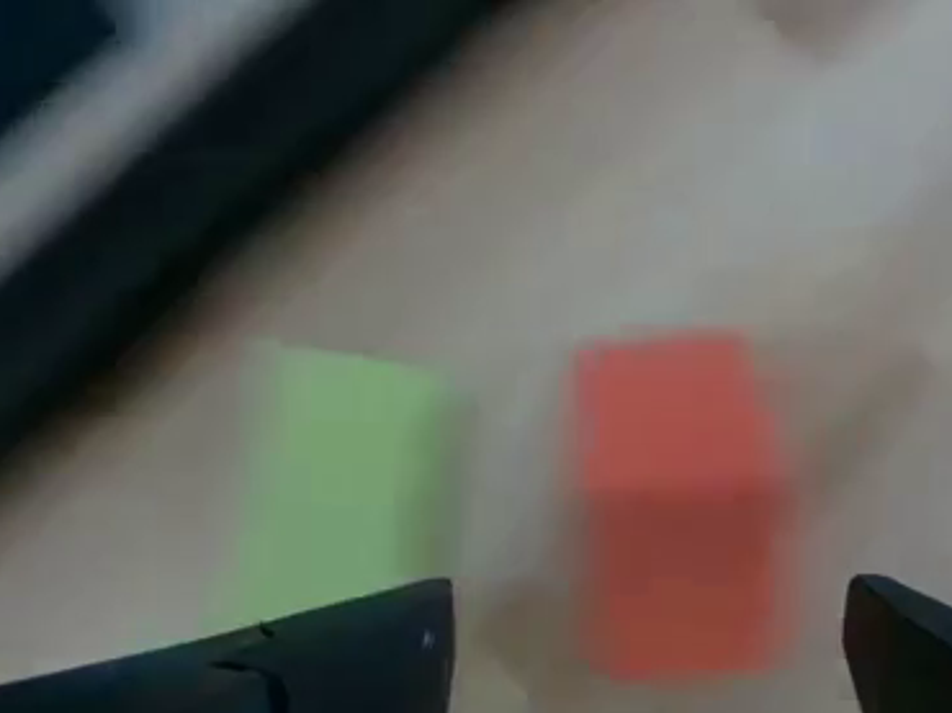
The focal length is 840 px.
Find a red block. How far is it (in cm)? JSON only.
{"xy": [677, 503], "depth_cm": 13.1}
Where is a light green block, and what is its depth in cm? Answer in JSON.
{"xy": [346, 490], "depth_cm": 14.3}
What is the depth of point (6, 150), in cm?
13.7
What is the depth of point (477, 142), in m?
0.15
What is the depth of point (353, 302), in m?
0.15
